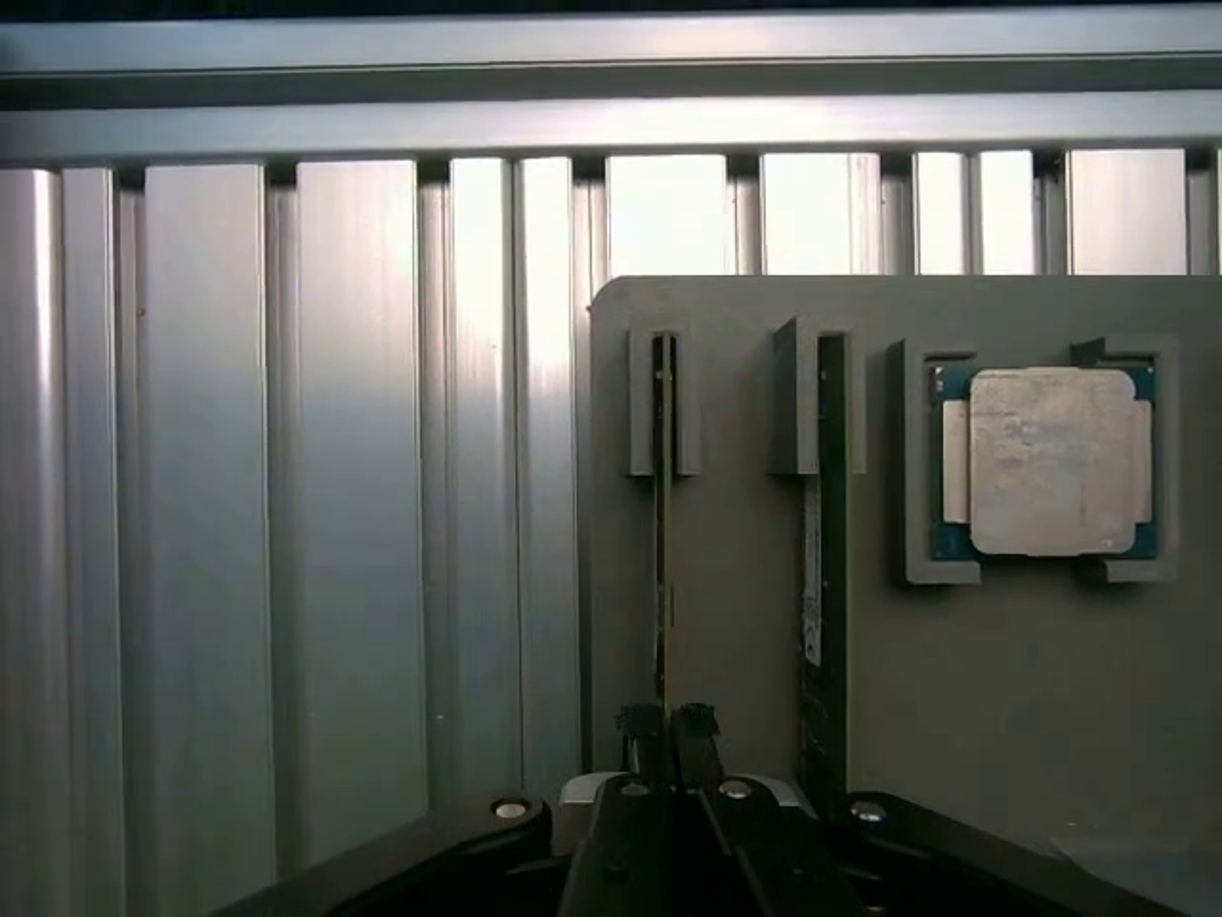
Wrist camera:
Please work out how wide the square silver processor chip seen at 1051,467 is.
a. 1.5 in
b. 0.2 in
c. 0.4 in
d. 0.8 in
a
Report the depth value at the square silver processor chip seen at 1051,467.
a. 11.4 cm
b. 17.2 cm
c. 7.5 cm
b
